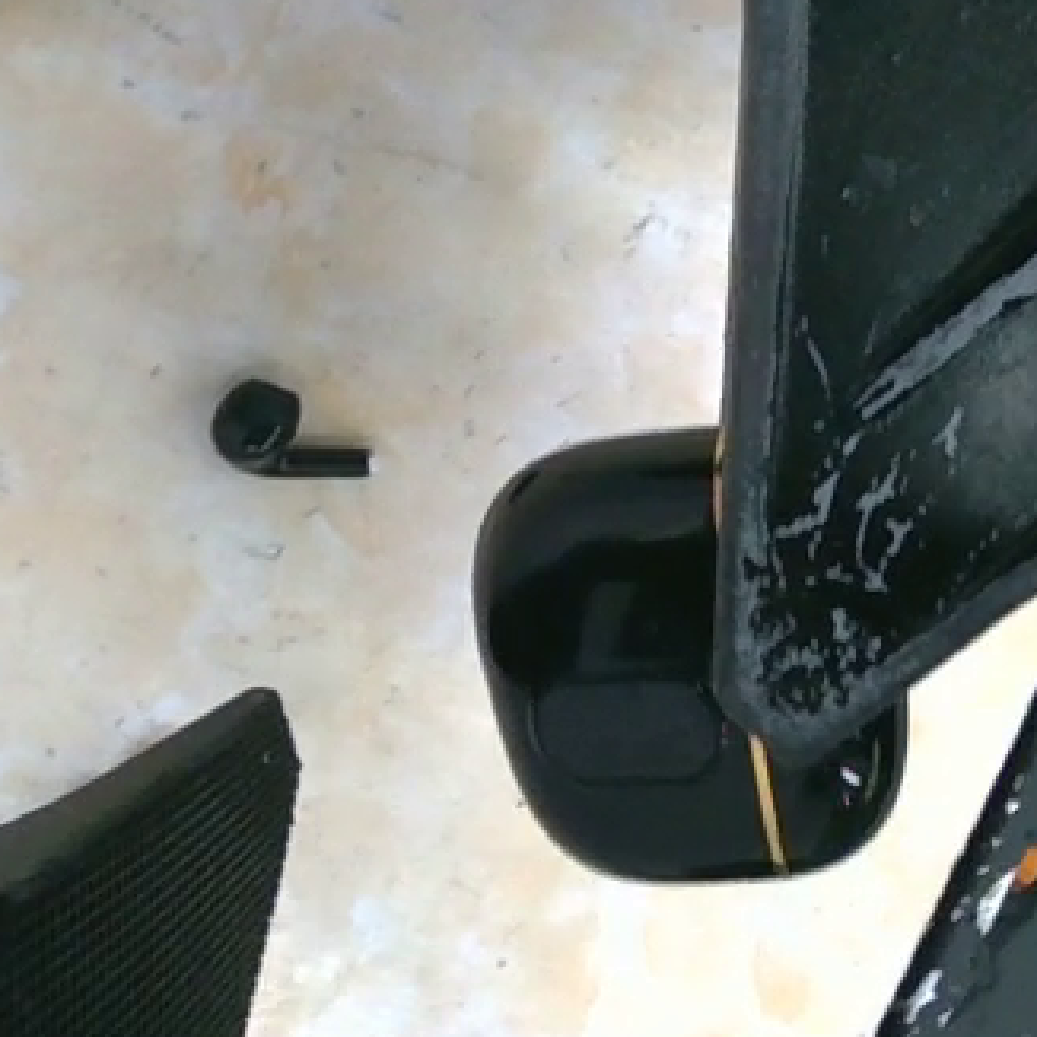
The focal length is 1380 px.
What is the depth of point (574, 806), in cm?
14.7
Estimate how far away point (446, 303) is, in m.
0.28
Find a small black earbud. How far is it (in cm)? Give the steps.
Position in the image: (252, 421)
Opposite edges: (224, 398), (327, 479)
Apparent span = sqrt((327 - 224)^2 + (479 - 398)^2) = 131 px
Real span ≈ 2.4 cm
Distance = focal length * real span / apparent span = 1380 * 2.4 / 131 = 25.3 cm
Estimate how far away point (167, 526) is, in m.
0.27
